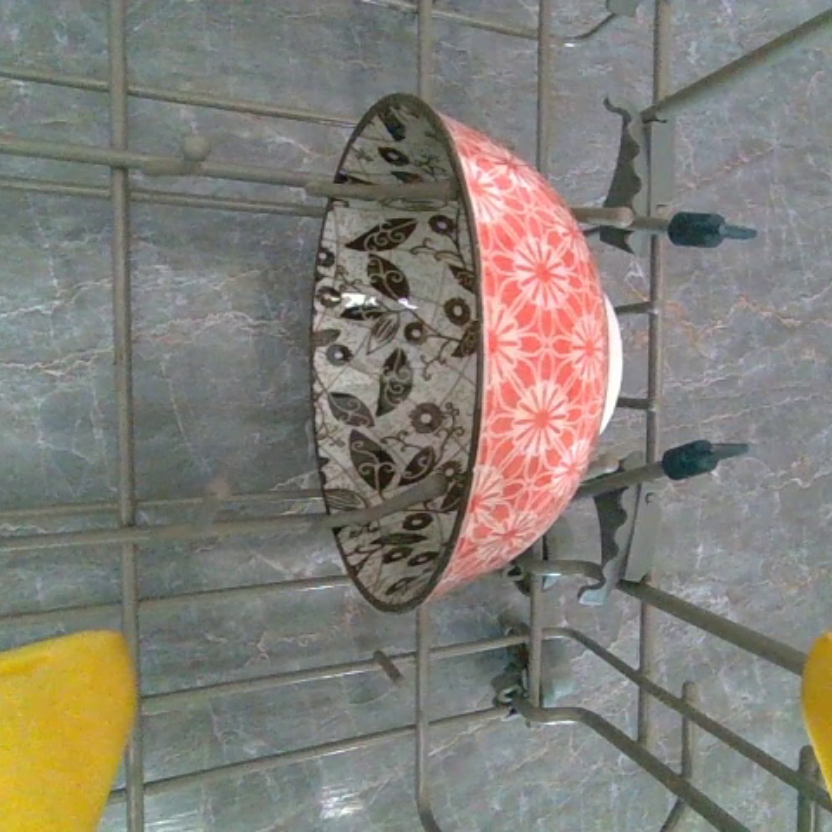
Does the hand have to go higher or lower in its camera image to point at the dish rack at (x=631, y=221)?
up
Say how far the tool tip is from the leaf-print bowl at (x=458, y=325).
13.0 cm
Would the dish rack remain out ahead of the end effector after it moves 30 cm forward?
no
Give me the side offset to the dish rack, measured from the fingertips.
right 4.7 cm
